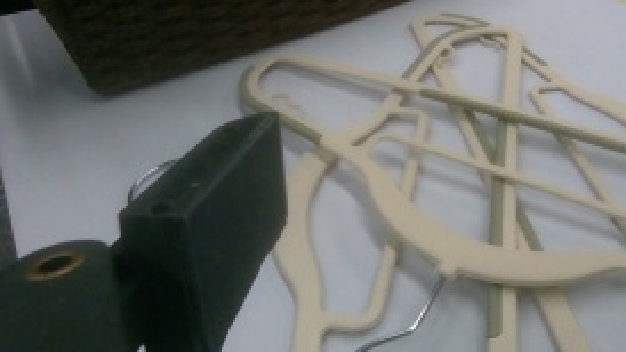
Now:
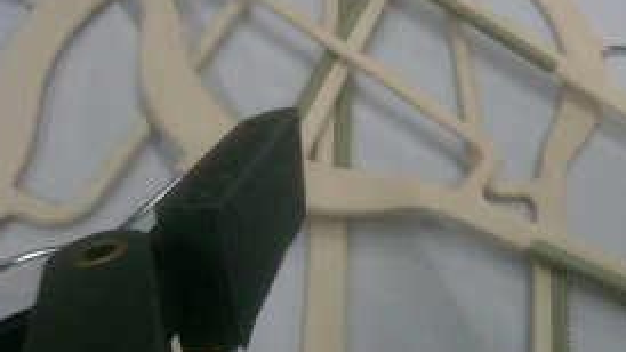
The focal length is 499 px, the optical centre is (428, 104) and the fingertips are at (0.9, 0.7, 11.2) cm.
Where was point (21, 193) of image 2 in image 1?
[329, 313]
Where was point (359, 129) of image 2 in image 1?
[539, 229]
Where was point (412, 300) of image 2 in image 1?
out of view
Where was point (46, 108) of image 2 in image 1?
[317, 254]
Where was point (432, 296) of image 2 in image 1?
out of view
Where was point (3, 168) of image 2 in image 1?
[309, 298]
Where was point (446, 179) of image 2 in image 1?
[618, 249]
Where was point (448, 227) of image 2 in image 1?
out of view
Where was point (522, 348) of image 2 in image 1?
out of view
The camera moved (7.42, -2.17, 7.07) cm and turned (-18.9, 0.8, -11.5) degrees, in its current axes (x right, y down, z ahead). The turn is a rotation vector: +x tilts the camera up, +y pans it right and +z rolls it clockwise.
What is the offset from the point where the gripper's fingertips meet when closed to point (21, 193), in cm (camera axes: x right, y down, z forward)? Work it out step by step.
Match in image 1: (329, 313)
Lens distortion: small
With the camera's turn undone = (329, 313) rotated by (18.9, -0.8, 11.5) degrees = (308, 116)
Disparity in x = 308 - 21 = 287 px
Pixels from centre = 308 - 428 = -120 px
Depth = (focal length * move right - pixels from centre * move ahead) / disparity = (499 * 7.42 - (-120) * 7.07) / 287 = (3702.58 - (-848.4)) / 287 = 4550.98 / 287 = 15.9 cm
Right of the camera = (x - centre x) * depth / focal length = (21 - 428) * 15.9 / 499 = -13.0 cm
Down from the camera = (y - centre y) * depth / focal length = (193 - 104) * 15.9 / 499 = 2.8 cm
From the fingertips = (right, down, depth) - fingertips = (-13.0, 2.8, 15.9) - (0.9, 0.7, 11.2) = (-13.9, 2.1, 4.7) cm
Between the fingers? no
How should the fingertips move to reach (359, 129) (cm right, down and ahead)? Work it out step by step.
Match in image 1: (539, 229)
Lens distortion: small
With the camera's turn undone = (539, 229) rotated by (18.9, -0.8, 11.5) degrees = (518, 81)
Disparity in x = 518 - 359 = 159 px
Pixels from centre = 518 - 428 = 90 px
Depth = (focal length * move right - pixels from centre * move ahead) / disparity = (499 * 7.42 - 90 * 7.07) / 159 = (3702.58 - 636.3) / 159 = 3066.28 / 159 = 19.3 cm
Right of the camera = (x - centre x) * depth / focal length = (359 - 428) * 19.3 / 499 = -2.7 cm
Down from the camera = (y - centre y) * depth / focal length = (129 - 104) * 19.3 / 499 = 1.0 cm
From the fingertips = (right, down, depth) - fingertips = (-2.7, 1.0, 19.3) - (0.9, 0.7, 11.2) = (-3.6, 0.3, 8.1) cm
Between the fingers? no
